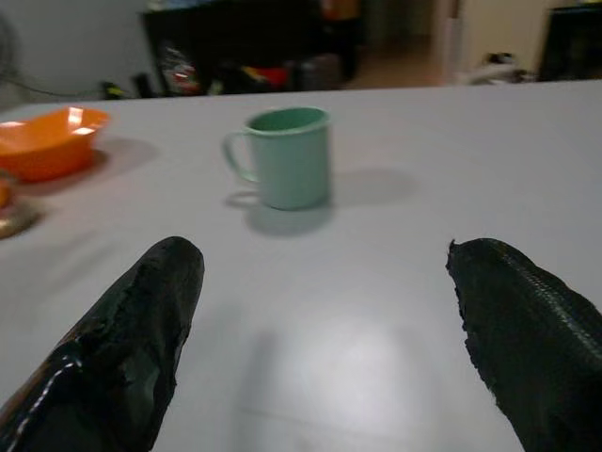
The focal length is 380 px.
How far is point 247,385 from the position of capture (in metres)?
0.198

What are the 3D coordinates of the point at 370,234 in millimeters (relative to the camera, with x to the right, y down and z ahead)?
(53, 8, 298)

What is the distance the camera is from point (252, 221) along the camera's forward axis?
1.091 ft

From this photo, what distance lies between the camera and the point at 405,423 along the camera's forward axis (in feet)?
0.558

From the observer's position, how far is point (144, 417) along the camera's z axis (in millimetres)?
66

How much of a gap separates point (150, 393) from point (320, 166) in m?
0.285

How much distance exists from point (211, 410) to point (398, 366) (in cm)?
9.7

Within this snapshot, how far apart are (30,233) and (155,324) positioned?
14.77 inches

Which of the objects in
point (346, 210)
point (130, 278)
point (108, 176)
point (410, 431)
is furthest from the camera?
point (108, 176)

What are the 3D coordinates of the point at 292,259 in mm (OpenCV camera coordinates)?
(-8, 27, 281)

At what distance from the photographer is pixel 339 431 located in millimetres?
172

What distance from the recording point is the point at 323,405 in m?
0.184

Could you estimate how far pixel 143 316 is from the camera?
67 millimetres

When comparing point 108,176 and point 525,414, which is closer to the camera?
point 525,414

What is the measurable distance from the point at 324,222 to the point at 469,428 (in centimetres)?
18.7

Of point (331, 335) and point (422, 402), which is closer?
point (422, 402)

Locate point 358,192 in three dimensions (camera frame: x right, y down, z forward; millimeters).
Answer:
(53, -29, 356)

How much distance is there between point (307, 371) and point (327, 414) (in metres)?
0.026

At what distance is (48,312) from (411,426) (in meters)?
0.247

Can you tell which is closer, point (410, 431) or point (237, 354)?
point (410, 431)

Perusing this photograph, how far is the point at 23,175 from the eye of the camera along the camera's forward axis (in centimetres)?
46.8

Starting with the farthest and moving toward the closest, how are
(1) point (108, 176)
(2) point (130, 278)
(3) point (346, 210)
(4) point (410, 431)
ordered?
1. (1) point (108, 176)
2. (3) point (346, 210)
3. (4) point (410, 431)
4. (2) point (130, 278)

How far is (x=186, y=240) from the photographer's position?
9.4cm
